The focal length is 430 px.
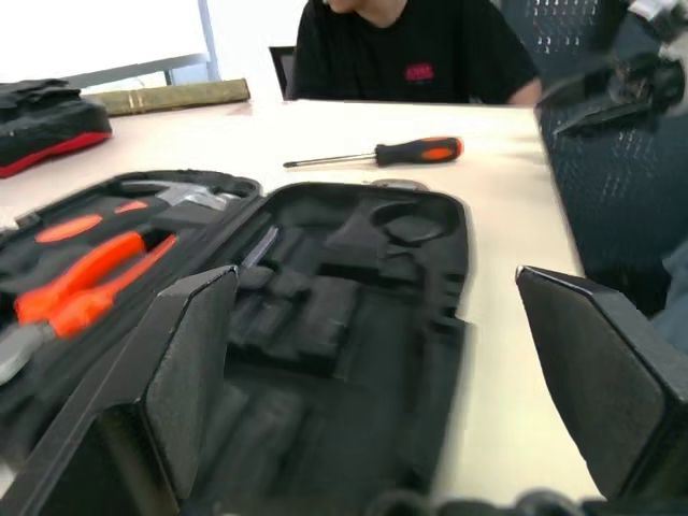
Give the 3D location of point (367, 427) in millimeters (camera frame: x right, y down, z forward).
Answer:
(8, 62, 156)

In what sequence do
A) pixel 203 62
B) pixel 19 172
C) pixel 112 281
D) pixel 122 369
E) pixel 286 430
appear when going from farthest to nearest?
pixel 203 62 → pixel 19 172 → pixel 112 281 → pixel 286 430 → pixel 122 369

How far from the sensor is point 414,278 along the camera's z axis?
8.97 inches

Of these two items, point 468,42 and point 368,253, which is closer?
point 368,253

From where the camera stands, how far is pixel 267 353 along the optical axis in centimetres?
18.7

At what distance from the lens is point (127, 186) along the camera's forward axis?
1.095ft

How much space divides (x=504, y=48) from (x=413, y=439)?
33.45 inches

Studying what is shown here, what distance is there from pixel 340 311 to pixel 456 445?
75 mm

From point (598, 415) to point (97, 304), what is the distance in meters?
0.20

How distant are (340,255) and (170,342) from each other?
179 millimetres

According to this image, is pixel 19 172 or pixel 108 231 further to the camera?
pixel 19 172

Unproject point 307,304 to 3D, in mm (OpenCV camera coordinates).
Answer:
(-17, 22, 203)

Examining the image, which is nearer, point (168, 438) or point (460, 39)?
point (168, 438)

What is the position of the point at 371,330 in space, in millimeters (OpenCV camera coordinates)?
(13, 34, 204)

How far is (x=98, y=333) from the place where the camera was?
17.5 cm

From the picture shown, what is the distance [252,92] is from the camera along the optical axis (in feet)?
2.73

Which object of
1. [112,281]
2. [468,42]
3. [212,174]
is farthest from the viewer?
[468,42]

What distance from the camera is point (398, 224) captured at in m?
0.28

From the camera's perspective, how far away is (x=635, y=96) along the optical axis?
341 mm

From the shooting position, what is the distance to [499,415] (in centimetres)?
16.4

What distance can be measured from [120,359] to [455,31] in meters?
0.91

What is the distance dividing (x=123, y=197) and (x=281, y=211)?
0.440 ft

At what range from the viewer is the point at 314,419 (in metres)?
0.16
